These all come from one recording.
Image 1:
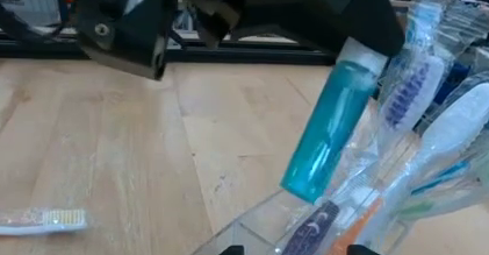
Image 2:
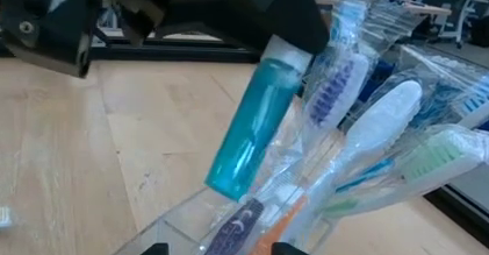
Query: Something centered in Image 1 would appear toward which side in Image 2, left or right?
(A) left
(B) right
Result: (A)
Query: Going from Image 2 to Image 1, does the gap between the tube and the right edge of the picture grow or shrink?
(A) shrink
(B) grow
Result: (A)
